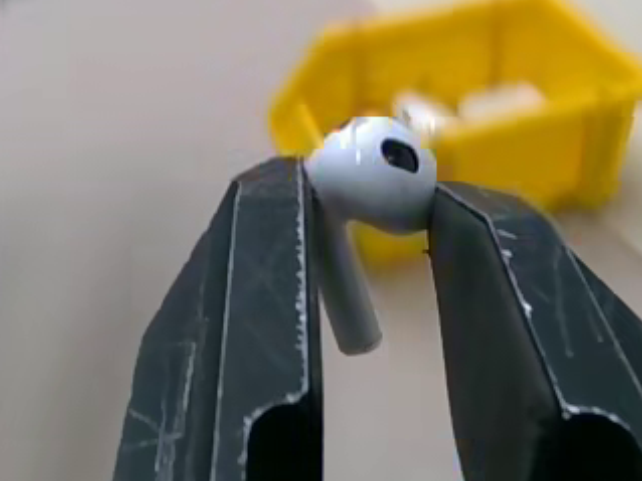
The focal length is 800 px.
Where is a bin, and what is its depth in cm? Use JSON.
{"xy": [488, 77], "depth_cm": 45.0}
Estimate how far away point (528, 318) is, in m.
0.07
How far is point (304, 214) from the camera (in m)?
0.08
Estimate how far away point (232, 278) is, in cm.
6.8
